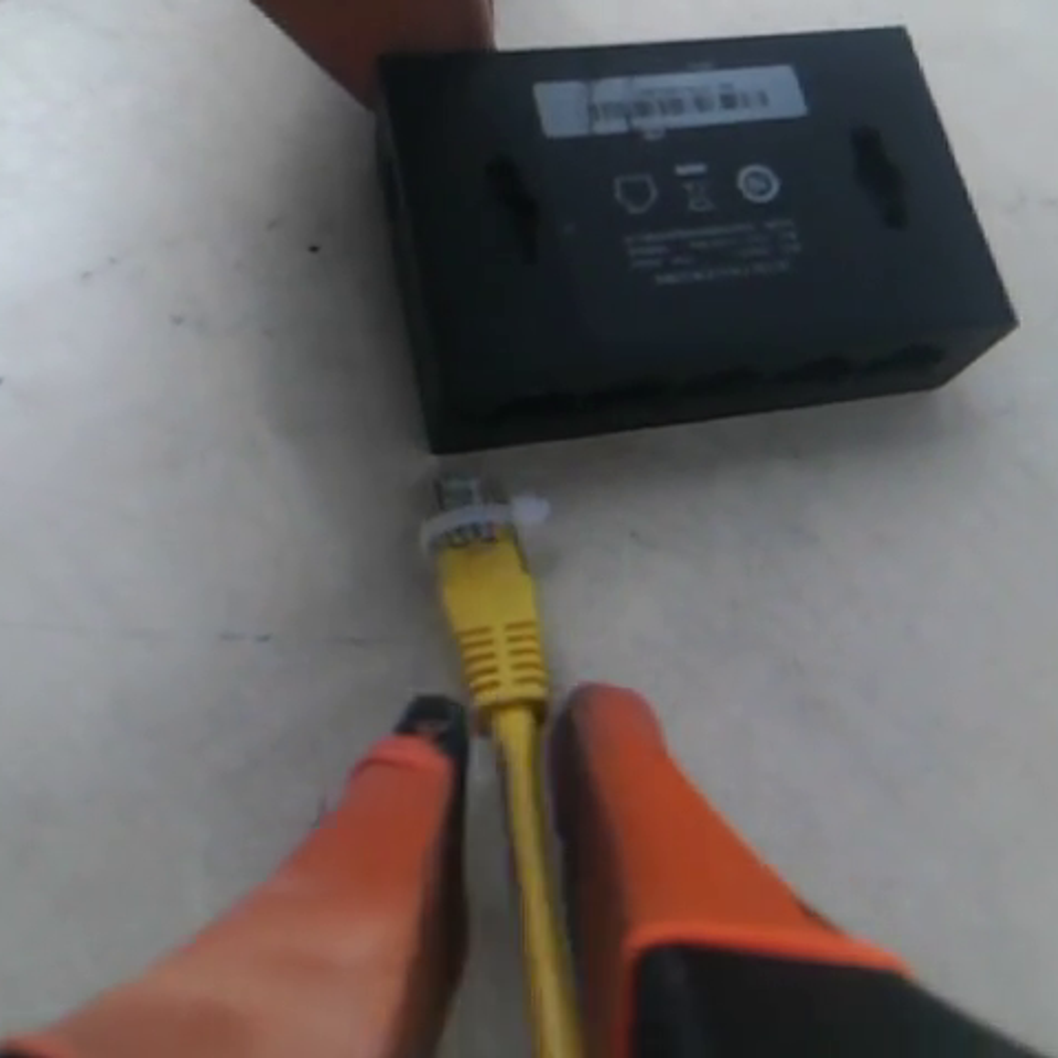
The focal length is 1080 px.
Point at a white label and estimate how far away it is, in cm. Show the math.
Position in the image: (651, 104)
Opposite edges: (540, 112), (801, 93)
Size in the image = sqrt((801 - 540)**2 + (112 - 93)**2) = 262 px
Real size ~ 4.0 cm
Distance from the camera = focal length * real size / size in the image = 1080 * 4.0 / 262 = 16.5 cm
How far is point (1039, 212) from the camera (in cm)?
18.9
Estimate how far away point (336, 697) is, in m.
0.143
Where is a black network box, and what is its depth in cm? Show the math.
Position in the image: (704, 230)
Opposite edges: (672, 46), (721, 415)
Size in the image = sqrt((721 - 672)**2 + (415 - 46)**2) = 372 px
Real size ~ 5.5 cm
Distance from the camera = focal length * real size / size in the image = 1080 * 5.5 / 372 = 16.0 cm
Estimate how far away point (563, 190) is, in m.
0.149
